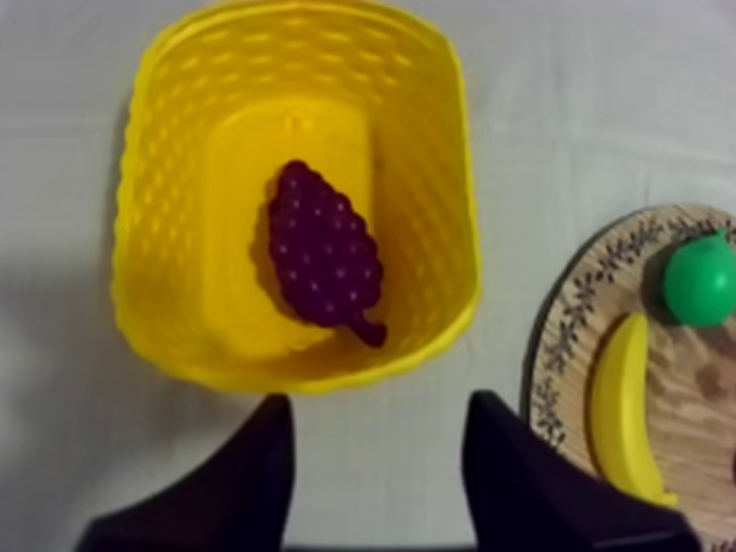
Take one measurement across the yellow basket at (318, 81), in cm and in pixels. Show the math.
Physical size ≈ 19.2 cm
Edges: (118, 195), (472, 195)
Size in the image = 472 - 118 = 354 px
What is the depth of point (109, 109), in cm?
40.8
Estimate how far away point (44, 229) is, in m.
0.39
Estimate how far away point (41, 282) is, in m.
0.38
